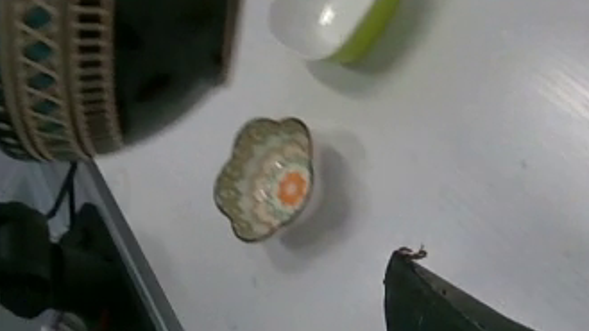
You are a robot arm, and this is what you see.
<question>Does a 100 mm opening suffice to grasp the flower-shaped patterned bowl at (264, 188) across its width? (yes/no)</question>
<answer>Yes.</answer>
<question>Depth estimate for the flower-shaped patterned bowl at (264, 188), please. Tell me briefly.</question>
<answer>Approximately 570 mm.</answer>
